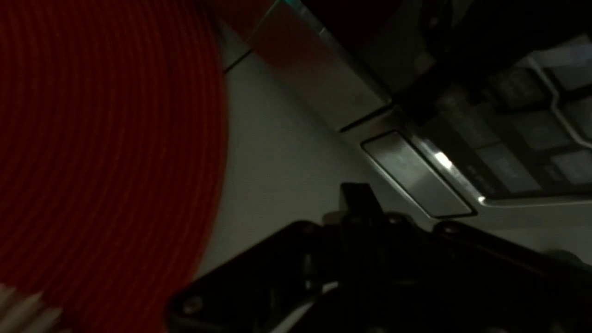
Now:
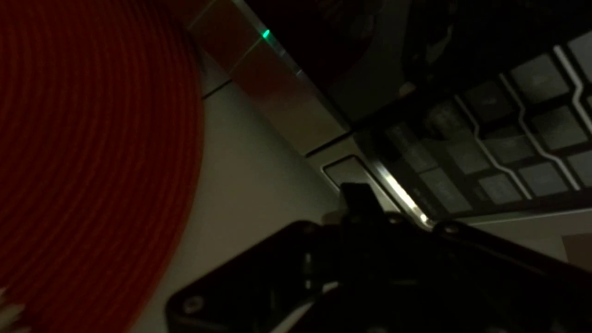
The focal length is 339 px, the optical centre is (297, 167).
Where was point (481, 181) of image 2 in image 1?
[555, 158]
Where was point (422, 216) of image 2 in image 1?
[477, 196]
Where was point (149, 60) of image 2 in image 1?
[162, 35]
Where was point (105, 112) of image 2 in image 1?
[121, 99]
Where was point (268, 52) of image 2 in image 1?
[288, 13]
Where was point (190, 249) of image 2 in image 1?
[222, 238]
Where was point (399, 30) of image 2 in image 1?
out of view
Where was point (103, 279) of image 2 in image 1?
[136, 275]
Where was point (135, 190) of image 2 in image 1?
[160, 182]
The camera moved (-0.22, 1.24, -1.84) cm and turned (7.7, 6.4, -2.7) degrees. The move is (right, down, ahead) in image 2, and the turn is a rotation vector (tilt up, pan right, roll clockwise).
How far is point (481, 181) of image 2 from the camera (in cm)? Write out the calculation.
Match in image 1: (555, 158)
Lens distortion: small
Without the rotation = (555, 158) rotated by (-7.7, -6.4, 2.7) degrees = (500, 213)
Shift in y = 213 - 181 = 32 px
Pixels from centre = 213 - 167 = 46 px
Depth = (focal length · move down - pixels from centre · move ahead) / shift = (339 · 1.24 - 46 · (-1.84)) / 32 = (420.36 - (-84.64)) / 32 = 505 / 32 = 15.8 cm
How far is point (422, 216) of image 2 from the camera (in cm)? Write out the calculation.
Match in image 1: (477, 196)
Lens distortion: small
Without the rotation = (477, 196) rotated by (-7.7, -6.4, 2.7) degrees = (432, 247)
Shift in y = 247 - 216 = 31 px
Pixels from centre = 247 - 167 = 80 px
Depth = (focal length · move down - pixels from centre · move ahead) / shift = (339 · 1.24 - 80 · (-1.84)) / 31 = (420.36 - (-147.2)) / 31 = 567.56 / 31 = 18.3 cm
